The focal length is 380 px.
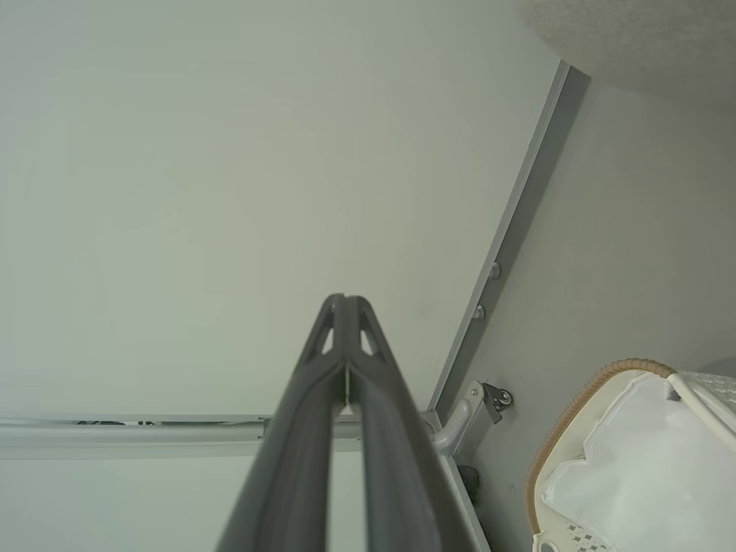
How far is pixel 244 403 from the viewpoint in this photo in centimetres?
84.0

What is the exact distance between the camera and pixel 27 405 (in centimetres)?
71.7

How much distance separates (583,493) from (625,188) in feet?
1.364

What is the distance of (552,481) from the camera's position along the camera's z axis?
489 mm

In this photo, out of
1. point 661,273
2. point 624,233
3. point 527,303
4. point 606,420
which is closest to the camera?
point 606,420

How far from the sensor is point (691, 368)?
0.463 m

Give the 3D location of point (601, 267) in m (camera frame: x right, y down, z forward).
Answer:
(0.352, -0.013, 0.596)

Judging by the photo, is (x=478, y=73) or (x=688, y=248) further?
(x=478, y=73)

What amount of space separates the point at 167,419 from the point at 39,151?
609 millimetres

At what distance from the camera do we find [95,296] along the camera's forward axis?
2.054ft

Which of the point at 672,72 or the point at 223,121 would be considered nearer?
the point at 672,72

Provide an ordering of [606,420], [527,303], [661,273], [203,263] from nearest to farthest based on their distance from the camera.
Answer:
[606,420] → [661,273] → [203,263] → [527,303]

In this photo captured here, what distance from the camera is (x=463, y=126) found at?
2.024 ft

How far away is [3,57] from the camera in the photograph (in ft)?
1.407

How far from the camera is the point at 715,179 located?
448 millimetres

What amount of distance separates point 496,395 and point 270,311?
0.477 meters

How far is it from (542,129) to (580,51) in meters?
0.394

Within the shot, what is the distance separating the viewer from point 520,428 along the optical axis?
0.752 meters

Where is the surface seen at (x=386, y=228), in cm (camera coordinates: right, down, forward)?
(3.4, -8.5, 68.7)

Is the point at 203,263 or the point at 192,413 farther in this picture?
the point at 192,413

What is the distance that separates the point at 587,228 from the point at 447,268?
24.2 centimetres

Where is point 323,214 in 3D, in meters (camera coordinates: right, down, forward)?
(-0.078, -0.107, 0.649)

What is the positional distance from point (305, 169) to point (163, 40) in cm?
26.1
